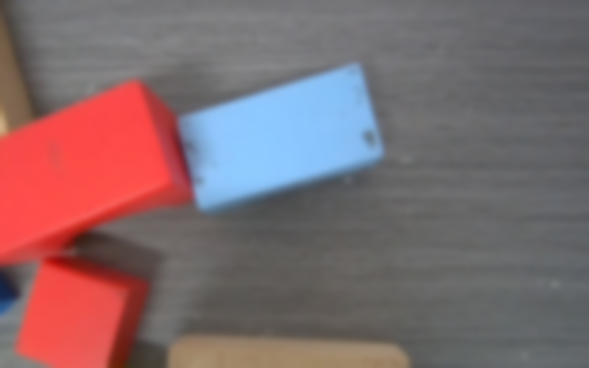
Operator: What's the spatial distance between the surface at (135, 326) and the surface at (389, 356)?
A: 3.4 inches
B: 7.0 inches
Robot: A
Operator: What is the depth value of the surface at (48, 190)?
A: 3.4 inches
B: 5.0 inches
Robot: A
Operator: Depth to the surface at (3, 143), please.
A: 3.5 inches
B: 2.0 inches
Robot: A
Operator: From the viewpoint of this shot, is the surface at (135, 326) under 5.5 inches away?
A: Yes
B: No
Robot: A
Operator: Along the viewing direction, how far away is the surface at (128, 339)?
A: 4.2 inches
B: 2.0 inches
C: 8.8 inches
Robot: A
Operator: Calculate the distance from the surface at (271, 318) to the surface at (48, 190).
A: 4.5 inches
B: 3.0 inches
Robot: B
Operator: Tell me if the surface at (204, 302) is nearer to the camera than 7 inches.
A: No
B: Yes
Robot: B
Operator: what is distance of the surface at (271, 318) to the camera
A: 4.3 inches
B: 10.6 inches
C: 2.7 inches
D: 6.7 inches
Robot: A
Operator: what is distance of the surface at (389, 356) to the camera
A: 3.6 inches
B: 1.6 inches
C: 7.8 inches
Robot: A
